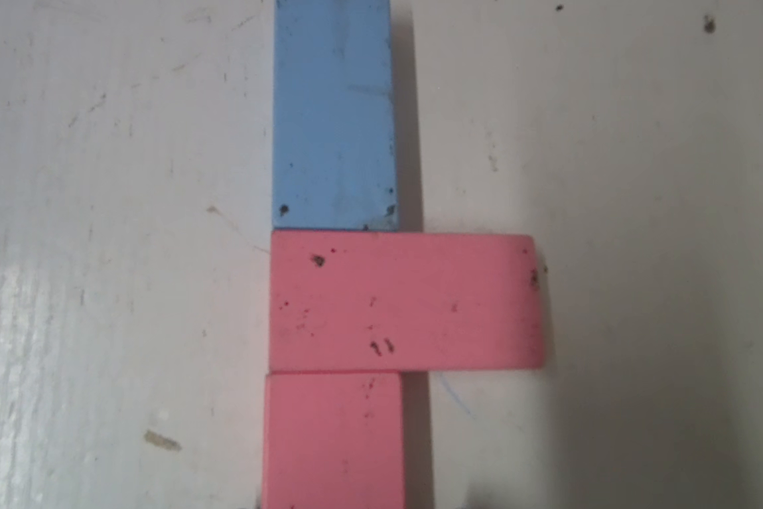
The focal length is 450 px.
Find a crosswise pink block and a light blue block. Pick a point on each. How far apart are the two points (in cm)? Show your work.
Crosswise pink block: pixel (403, 302), depth ≈ 9.4 cm
Light blue block: pixel (332, 102), depth ≈ 10.1 cm
Gap in the image plane ≈ 4.5 cm
Depth gap = 10.1 - 9.4 = 0.7 cm
Straight-line distance = √(gap in the image plane² + depth gap²) = √(4.5² + 0.7²) = 4.6 cm
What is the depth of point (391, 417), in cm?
9.0
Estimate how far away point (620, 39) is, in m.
0.129
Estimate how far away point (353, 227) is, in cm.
9.7
